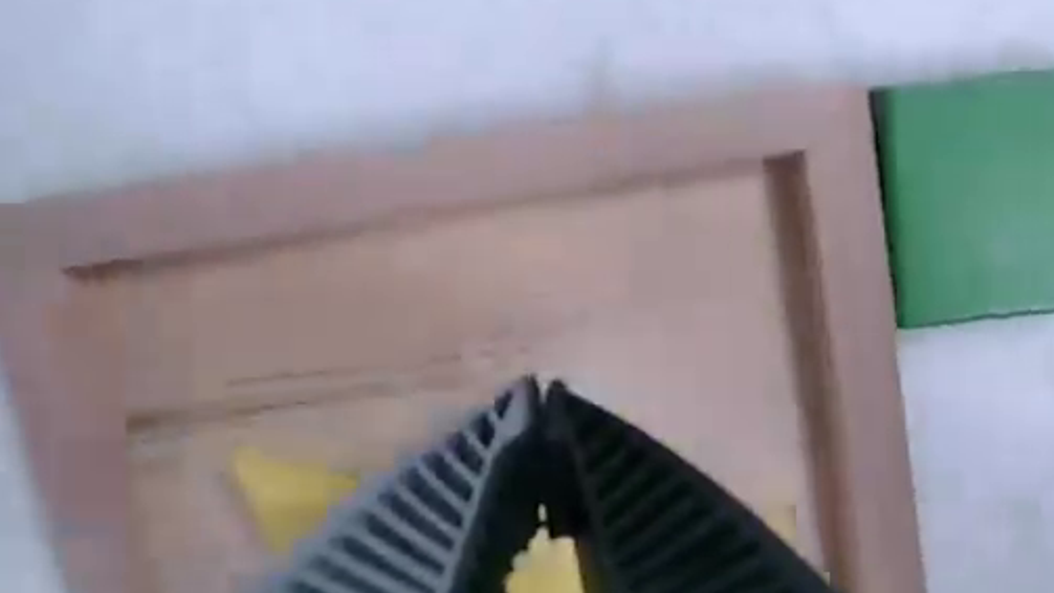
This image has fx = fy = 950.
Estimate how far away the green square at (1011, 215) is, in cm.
13.7
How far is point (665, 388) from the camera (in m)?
0.135
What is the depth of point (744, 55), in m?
0.127
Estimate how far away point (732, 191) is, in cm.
13.0
